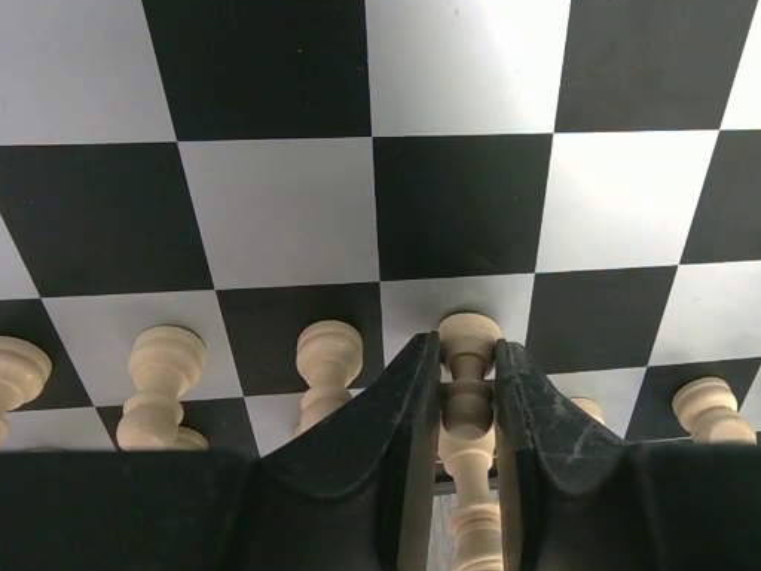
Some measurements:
[request] Measuring sideways from the pale pawn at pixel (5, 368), which edge of the frame, left or right, could a ruler reach in the shortest distance?
[reply] left
[request] Turning the photo upside down by flipping it top to bottom, on which side would the pale pawn appear, left or right?
[reply] left
